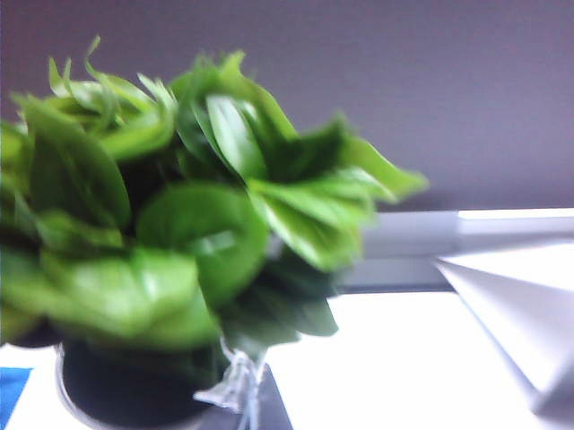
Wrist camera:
I can touch the blue cloth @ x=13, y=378 with my fingertips by moving 284 millimeters to the left, 271 millimeters down and 219 millimeters forward.
